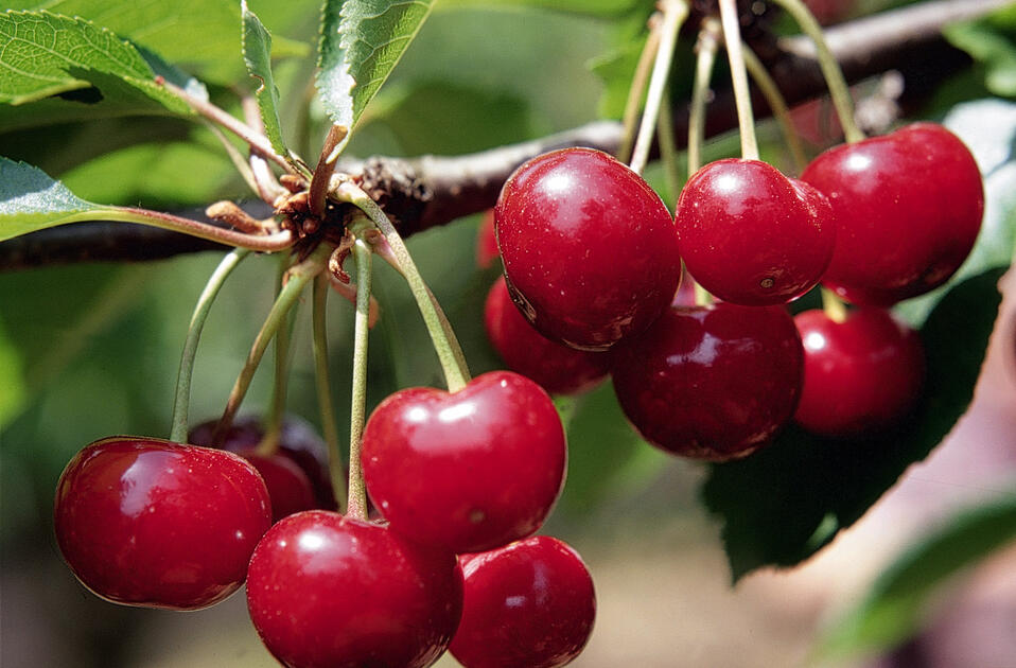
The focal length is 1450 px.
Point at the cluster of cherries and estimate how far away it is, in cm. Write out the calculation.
Pixel: (750, 271)
Endpoints: (487, 310), (966, 255)
Size in the image = √((966 - 487)² + (310 - 255)²) = 482 px
Actual size ≈ 5.4 cm
Depth = focal length · actual size / size in the image = 1450 · 5.4 / 482 = 16.2 cm
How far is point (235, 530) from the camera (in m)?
0.15
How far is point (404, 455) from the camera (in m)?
0.14
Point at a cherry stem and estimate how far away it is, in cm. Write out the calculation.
Pixel: (360, 383)
Endpoints: (355, 516), (362, 239)
Size in the image = √((362 - 355)² + (516 - 239)²) = 277 px
Actual size ≈ 2.9 cm
Depth = focal length · actual size / size in the image = 1450 · 2.9 / 277 = 15.2 cm
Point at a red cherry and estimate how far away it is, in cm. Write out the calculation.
Pixel: (158, 521)
Endpoints: (54, 510), (266, 529)
Size in the image = √((266 - 54)² + (529 - 510)²) = 213 px
Actual size ≈ 2.2 cm
Depth = focal length · actual size / size in the image = 1450 · 2.2 / 213 = 15.0 cm
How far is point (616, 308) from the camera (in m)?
0.15
